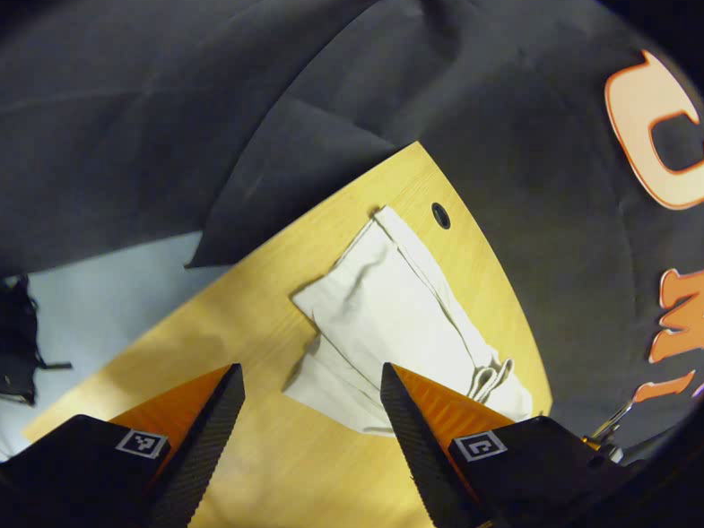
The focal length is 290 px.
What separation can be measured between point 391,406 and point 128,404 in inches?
7.46

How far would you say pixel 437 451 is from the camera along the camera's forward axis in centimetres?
7.5

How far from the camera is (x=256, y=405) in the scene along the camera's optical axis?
20.4 centimetres

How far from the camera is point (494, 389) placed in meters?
0.397

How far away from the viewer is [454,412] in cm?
9.9

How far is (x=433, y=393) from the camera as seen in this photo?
0.118m

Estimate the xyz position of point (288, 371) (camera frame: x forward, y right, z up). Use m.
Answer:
(0.235, -0.054, -0.110)

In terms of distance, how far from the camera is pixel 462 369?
0.375m

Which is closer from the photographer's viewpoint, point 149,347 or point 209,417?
point 209,417

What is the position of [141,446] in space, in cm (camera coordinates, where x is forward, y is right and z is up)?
(5.3, -6.3, -6.7)

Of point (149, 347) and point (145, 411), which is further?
point (149, 347)

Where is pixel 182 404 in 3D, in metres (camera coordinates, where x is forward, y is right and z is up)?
(0.091, -0.068, -0.068)

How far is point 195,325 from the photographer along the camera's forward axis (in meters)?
0.200

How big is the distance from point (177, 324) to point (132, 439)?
0.152 m

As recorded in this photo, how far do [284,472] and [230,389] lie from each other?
159 mm

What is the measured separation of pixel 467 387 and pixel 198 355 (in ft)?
1.213

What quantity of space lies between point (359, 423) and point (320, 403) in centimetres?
5.2

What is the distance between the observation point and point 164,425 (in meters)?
0.073

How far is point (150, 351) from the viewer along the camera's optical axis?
16.9cm
